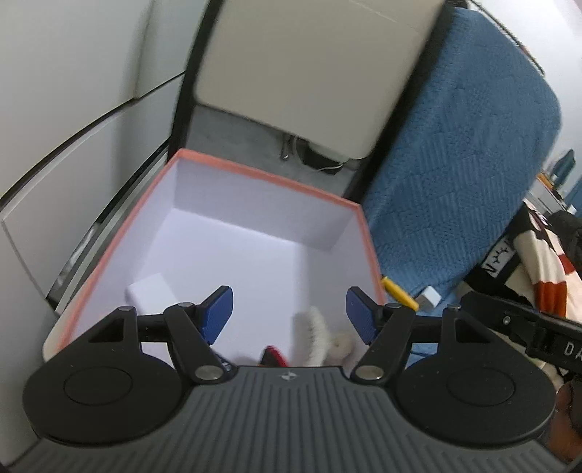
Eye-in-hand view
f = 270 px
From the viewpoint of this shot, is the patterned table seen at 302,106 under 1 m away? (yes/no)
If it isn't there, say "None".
None

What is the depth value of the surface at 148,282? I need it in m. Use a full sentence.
In camera coordinates, the surface at 148,282 has a depth of 0.316 m.

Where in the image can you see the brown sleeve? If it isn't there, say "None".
None

